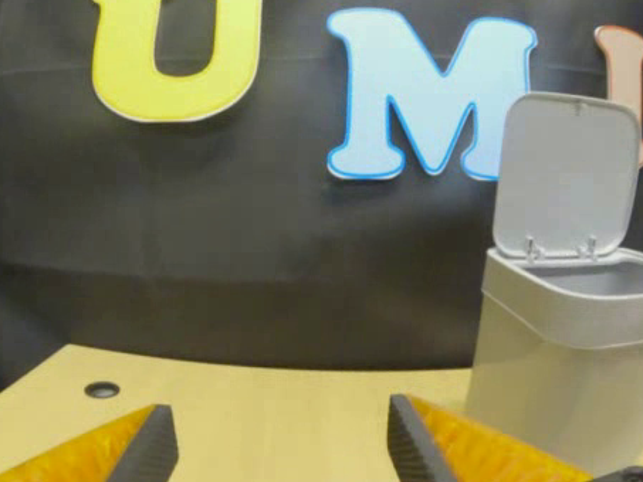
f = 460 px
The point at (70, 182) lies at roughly 57.9cm from the camera.
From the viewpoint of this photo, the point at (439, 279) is 61.9cm away.
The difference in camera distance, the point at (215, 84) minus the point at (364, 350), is -9.1cm.
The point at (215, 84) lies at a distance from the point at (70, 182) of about 26.7cm.
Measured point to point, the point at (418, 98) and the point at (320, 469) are 51.1cm apart.
